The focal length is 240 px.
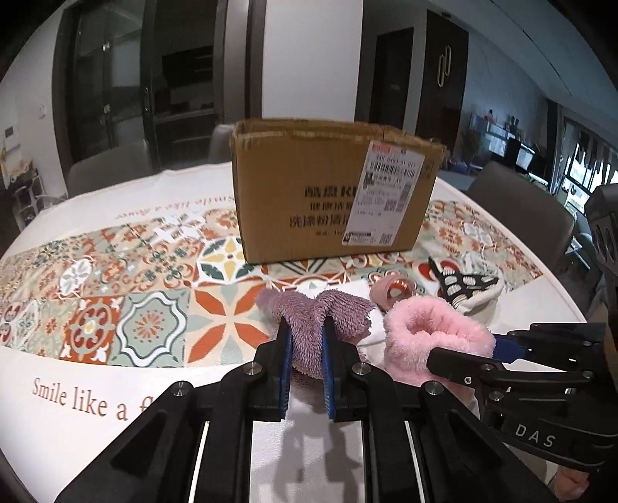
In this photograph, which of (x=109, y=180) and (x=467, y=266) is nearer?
(x=467, y=266)

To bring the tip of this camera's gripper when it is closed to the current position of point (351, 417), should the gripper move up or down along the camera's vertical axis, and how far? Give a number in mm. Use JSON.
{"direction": "down", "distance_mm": 17}

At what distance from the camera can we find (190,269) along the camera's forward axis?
10.64 inches

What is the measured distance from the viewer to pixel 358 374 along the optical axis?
77 mm

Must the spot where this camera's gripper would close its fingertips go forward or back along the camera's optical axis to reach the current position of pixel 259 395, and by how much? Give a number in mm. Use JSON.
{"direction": "back", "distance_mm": 60}

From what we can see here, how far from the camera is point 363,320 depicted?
0.127 metres

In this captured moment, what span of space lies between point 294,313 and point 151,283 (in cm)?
21.8

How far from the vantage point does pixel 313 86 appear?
1135mm

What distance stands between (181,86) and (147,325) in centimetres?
375.1

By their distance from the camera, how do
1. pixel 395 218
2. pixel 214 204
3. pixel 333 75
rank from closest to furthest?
1. pixel 395 218
2. pixel 214 204
3. pixel 333 75

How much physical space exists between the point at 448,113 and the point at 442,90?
0.968ft

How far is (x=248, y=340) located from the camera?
20.4 cm

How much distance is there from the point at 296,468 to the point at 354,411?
0.366ft

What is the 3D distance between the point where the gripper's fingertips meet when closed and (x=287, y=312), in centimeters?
1.3

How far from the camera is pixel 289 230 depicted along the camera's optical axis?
0.256 metres

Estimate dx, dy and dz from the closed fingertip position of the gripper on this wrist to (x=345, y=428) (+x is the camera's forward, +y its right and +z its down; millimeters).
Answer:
(16, 30, 90)

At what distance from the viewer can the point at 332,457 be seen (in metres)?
0.128

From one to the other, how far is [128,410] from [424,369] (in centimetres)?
23.3

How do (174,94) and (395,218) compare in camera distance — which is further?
(174,94)

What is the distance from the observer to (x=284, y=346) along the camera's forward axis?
3.93 inches

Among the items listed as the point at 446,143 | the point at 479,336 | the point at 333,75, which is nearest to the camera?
the point at 479,336

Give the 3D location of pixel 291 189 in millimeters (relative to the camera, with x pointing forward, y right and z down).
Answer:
(224, -14, -72)

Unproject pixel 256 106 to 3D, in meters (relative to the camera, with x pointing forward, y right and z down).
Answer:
(1.161, -0.292, -0.922)

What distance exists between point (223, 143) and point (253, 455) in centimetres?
72.7

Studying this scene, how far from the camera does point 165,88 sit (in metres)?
2.299

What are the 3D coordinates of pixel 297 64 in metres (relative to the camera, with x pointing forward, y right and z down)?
(1.023, -0.050, -1.155)

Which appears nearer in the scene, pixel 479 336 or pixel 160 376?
pixel 479 336
